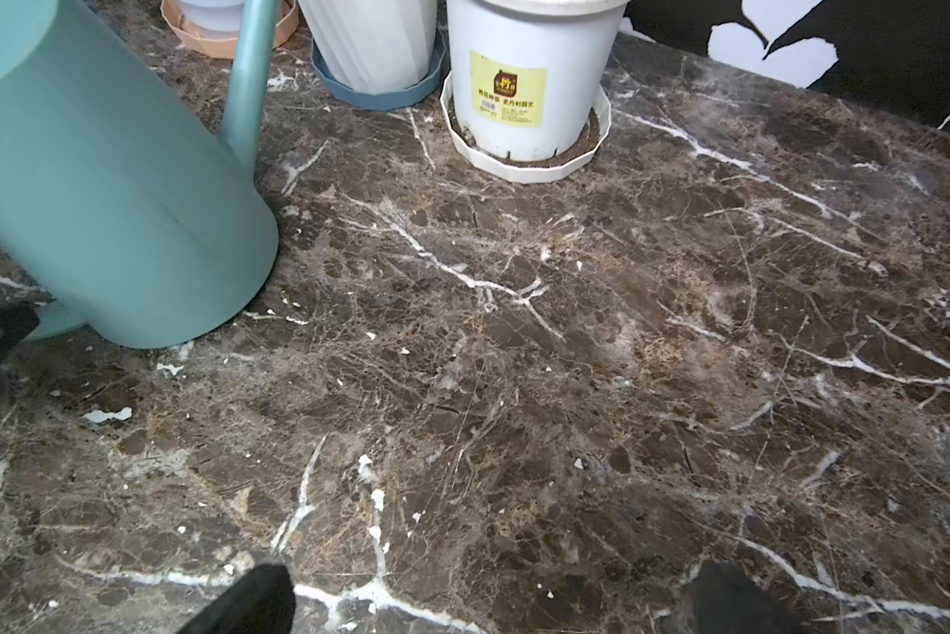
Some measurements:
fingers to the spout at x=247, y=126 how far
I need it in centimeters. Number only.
32.8
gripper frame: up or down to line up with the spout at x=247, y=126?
up
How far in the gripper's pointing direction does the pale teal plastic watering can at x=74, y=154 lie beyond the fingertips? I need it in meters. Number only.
0.160
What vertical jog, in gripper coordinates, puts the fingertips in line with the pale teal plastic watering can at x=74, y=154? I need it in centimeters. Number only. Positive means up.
7.3
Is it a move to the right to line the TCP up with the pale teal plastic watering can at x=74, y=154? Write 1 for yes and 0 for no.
0
